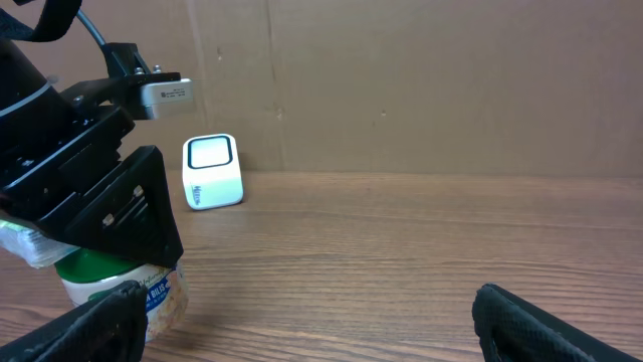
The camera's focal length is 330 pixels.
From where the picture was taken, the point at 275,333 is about 12.1 inches away.
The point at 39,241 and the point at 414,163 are 21.8 inches apart.
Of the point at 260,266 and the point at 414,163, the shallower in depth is the point at 260,266.
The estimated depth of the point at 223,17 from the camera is 22.1 inches.
